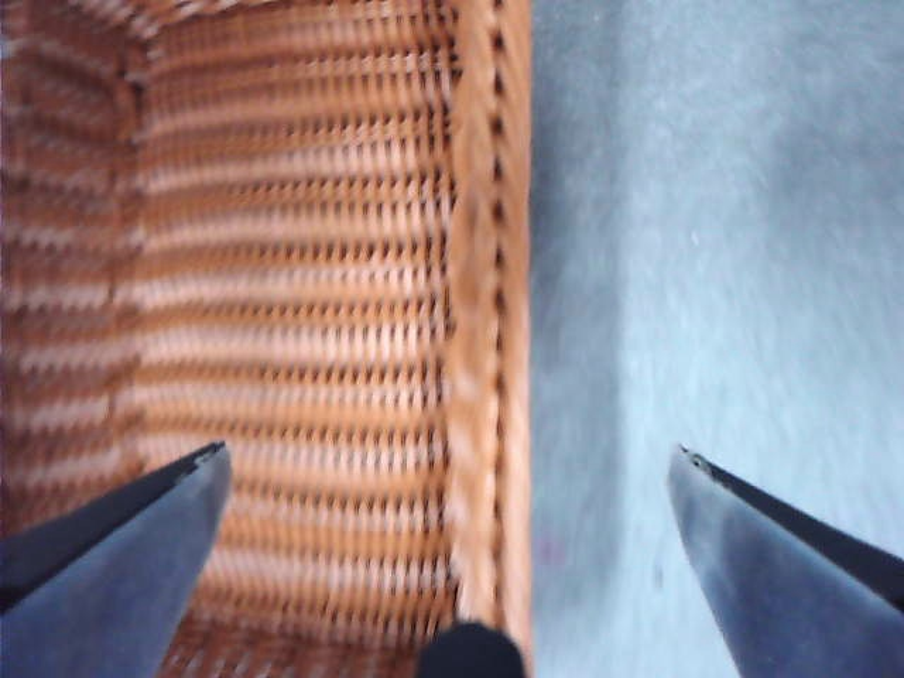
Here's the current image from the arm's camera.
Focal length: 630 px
the brown wicker basket located at [264, 198] lateral side: left
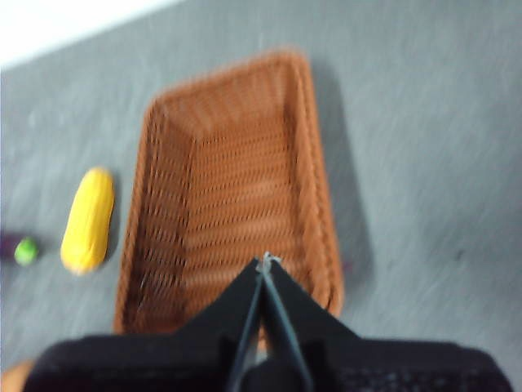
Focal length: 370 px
the yellow vegetable located at [84, 244] lateral side: left
